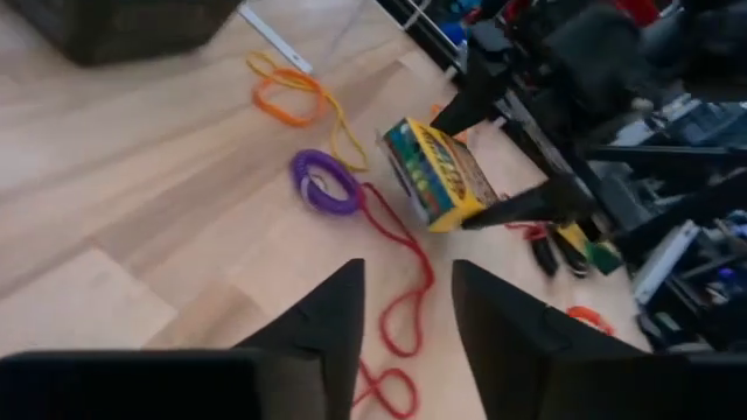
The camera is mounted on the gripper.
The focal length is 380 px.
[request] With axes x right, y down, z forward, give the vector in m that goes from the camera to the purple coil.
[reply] (-0.044, -0.037, 0.251)
